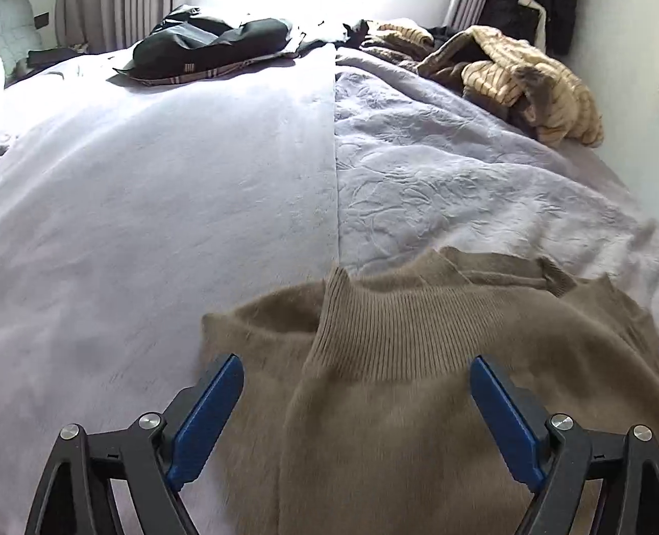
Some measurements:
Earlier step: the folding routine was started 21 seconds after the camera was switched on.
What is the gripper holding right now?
Nothing is held between its jaws
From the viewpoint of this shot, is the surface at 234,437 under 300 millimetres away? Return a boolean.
true
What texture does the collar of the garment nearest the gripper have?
The collar has a ribbed knit texture with fine parallel lines.
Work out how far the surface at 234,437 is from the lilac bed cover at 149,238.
170 millimetres
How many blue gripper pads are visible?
Two blue pads
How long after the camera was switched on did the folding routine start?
The folding routine started 21 seconds after the camera was switched on.
